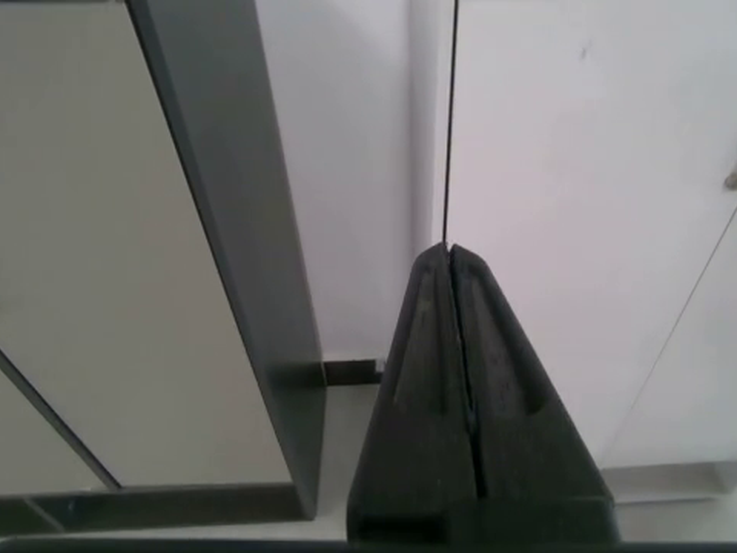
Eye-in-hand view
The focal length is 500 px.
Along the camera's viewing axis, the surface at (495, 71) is 11.5in out.
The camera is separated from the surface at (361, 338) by 32.8in.
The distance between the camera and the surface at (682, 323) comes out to 17.7in.
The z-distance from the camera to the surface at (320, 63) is 21.0in.
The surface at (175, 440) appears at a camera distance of 22.8in.
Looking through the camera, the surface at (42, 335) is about 18.1in away.
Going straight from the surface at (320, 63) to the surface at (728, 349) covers 20.4in.
